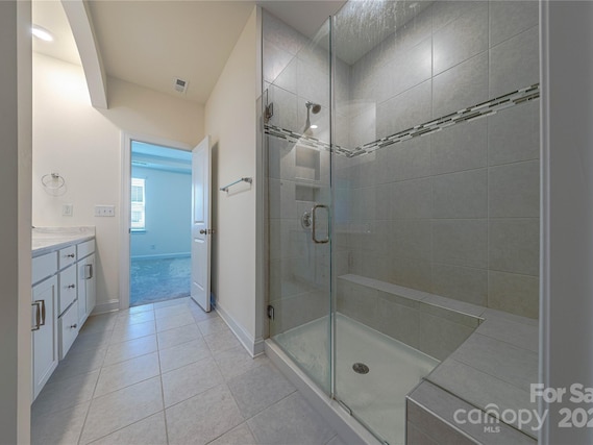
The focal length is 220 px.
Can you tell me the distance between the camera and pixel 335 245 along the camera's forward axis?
58.4 inches

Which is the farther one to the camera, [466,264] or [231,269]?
[231,269]

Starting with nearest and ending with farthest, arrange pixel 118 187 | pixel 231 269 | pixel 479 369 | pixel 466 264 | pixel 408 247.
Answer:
1. pixel 479 369
2. pixel 466 264
3. pixel 408 247
4. pixel 231 269
5. pixel 118 187

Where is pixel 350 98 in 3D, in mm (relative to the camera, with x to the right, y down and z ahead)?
(500, -1117, 1927)

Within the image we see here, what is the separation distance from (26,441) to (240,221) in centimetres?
139

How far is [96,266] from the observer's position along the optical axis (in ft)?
7.42

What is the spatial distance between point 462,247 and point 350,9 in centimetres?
186

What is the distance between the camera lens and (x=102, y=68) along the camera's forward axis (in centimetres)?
208

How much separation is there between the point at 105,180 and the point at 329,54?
2.46 m

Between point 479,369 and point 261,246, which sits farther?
point 261,246

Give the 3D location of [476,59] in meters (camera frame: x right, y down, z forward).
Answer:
(1.11, -1.00, 1.28)

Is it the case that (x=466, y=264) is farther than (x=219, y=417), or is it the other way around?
(x=466, y=264)

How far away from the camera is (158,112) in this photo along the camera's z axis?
8.40 feet

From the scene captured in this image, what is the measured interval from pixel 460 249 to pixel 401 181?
62 centimetres

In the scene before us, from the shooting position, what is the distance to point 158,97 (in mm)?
2561

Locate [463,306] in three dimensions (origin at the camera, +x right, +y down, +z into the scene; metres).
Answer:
(1.02, 0.51, 1.28)

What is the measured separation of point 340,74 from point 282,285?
5.71ft

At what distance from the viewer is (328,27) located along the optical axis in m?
1.46

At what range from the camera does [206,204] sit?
7.71 ft

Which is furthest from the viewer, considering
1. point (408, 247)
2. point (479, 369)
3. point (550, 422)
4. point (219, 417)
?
point (408, 247)

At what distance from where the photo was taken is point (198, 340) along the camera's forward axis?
5.78 feet

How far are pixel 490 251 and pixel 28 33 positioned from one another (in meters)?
2.01

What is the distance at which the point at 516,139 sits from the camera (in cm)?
113
